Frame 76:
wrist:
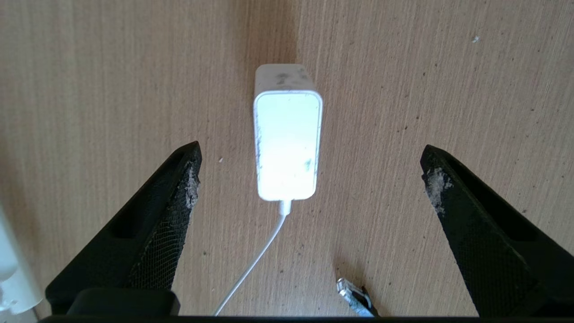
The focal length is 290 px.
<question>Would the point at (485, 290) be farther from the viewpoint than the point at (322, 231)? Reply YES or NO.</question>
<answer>NO</answer>
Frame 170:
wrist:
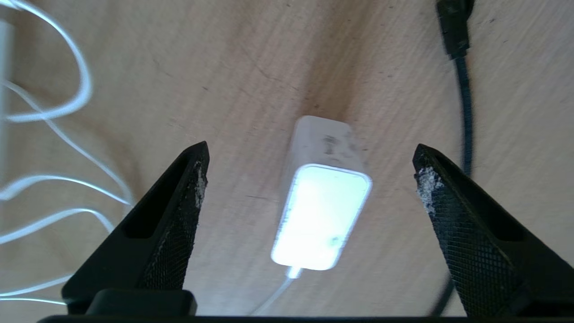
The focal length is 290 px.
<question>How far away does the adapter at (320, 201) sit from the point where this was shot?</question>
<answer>approx. 10.8 centimetres</answer>
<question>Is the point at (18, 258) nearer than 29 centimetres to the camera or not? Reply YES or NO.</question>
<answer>YES</answer>
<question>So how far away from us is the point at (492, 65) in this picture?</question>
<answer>approx. 14.9 centimetres</answer>
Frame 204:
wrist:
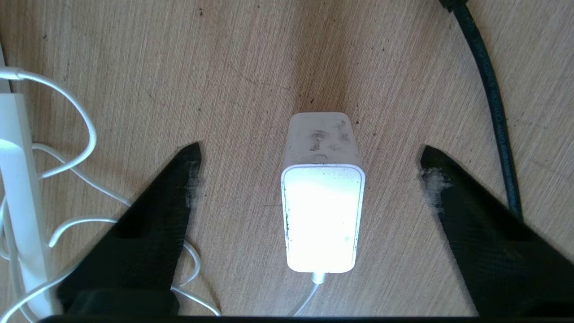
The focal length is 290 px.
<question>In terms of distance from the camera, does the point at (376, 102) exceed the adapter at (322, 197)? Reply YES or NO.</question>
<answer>YES</answer>
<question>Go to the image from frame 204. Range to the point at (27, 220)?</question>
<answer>approx. 15.2 centimetres</answer>
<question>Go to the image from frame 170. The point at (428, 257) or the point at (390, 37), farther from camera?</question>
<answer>the point at (428, 257)</answer>
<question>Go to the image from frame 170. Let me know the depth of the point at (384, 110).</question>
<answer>approx. 15.5 centimetres</answer>
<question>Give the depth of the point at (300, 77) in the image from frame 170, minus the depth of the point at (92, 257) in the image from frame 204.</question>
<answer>8.3 centimetres</answer>
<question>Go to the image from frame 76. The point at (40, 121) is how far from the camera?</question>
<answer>approx. 19.3 centimetres</answer>
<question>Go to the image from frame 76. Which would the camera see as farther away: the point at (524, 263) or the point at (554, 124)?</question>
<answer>the point at (554, 124)</answer>
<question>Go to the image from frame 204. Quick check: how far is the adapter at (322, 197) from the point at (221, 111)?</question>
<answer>approx. 7.9 centimetres</answer>
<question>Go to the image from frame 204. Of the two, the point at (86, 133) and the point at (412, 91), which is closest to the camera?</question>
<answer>the point at (412, 91)</answer>
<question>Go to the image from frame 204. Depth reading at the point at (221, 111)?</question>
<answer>approx. 15.0 centimetres</answer>
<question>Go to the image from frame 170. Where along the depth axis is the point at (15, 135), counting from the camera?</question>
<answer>approx. 15.7 centimetres</answer>
